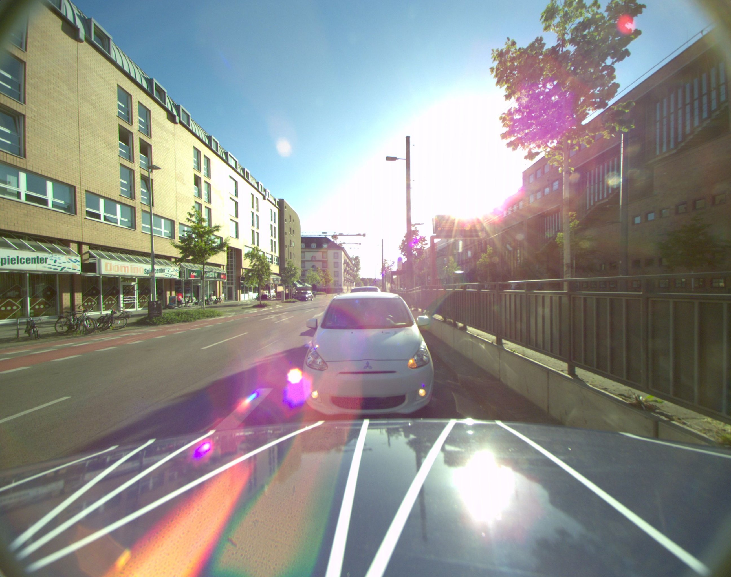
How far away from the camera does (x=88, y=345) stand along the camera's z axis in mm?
9247

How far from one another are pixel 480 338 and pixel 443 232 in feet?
16.1

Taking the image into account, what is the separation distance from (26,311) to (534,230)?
56.1 m

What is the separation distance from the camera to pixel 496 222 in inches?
2108

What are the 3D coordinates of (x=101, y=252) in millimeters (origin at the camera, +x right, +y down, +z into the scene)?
(-17682, -2555, 17088)

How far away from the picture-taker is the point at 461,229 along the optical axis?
8570mm

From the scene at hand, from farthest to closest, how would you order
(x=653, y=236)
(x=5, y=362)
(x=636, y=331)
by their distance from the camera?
1. (x=653, y=236)
2. (x=5, y=362)
3. (x=636, y=331)

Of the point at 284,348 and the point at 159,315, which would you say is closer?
the point at 284,348

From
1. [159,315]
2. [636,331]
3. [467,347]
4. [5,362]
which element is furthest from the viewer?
[159,315]

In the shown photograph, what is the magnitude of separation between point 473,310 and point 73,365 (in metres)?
9.59

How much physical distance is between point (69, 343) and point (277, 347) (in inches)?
348

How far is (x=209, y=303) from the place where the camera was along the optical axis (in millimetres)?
29546

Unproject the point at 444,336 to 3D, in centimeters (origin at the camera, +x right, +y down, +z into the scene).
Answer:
(189, 110, 628)

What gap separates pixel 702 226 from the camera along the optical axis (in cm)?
1889

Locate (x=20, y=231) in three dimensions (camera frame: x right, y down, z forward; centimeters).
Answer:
(-1739, -302, 1289)

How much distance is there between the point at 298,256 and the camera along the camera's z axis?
61746 millimetres

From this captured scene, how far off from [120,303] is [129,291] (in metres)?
1.18

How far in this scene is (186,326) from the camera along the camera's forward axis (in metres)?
13.7

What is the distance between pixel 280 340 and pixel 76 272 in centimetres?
1542

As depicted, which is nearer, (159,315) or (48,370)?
(48,370)

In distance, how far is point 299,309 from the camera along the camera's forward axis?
74.7ft

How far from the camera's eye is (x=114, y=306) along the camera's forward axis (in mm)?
18480

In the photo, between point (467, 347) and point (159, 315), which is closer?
point (467, 347)
